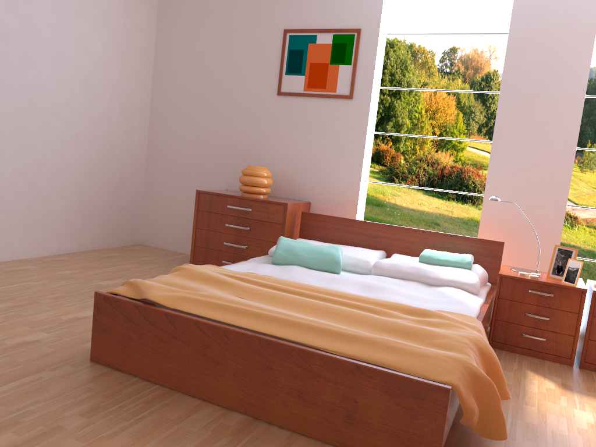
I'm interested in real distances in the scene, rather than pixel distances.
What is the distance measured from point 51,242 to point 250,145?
1.73 metres

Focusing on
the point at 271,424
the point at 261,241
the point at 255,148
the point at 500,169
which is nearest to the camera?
the point at 271,424

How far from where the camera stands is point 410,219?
5828mm

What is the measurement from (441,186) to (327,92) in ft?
7.42

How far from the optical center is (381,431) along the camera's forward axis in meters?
1.62

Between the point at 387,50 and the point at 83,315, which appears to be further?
the point at 387,50

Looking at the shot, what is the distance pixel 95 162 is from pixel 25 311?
6.15ft

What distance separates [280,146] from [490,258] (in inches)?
72.2

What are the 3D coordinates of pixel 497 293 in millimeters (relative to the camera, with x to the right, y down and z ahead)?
(1115, 392, 2886)

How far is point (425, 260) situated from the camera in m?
3.12

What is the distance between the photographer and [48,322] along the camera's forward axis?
2.54 m

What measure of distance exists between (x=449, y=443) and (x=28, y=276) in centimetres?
276

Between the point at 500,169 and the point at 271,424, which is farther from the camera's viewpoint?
the point at 500,169

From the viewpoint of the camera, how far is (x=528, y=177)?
135 inches

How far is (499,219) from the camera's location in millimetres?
3519

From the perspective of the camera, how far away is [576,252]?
9.25ft

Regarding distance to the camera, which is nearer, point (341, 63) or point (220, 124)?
point (341, 63)

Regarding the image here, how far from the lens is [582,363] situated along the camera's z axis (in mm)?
2727

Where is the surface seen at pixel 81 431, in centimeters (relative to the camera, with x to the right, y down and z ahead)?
(-68, 65, 162)

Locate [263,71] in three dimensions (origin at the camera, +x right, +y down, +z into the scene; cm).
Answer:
(-28, -124, 422)

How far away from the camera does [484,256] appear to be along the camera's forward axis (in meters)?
3.33

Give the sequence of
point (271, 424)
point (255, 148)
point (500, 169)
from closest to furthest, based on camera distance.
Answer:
point (271, 424)
point (500, 169)
point (255, 148)

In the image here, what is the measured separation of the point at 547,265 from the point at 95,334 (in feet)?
9.19
